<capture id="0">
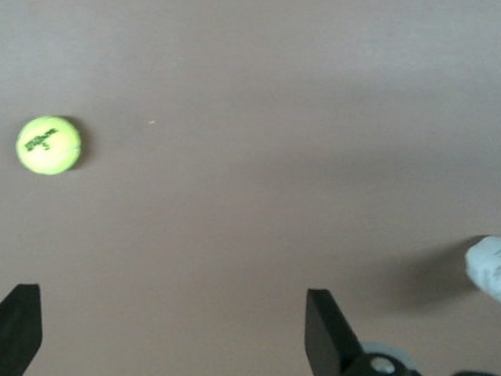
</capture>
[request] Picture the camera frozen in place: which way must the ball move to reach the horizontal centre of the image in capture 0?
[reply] right
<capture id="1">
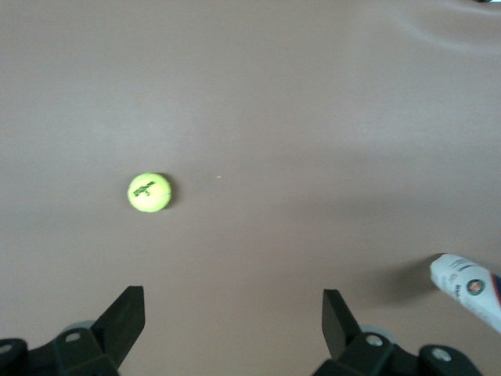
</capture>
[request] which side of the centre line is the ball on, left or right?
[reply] left
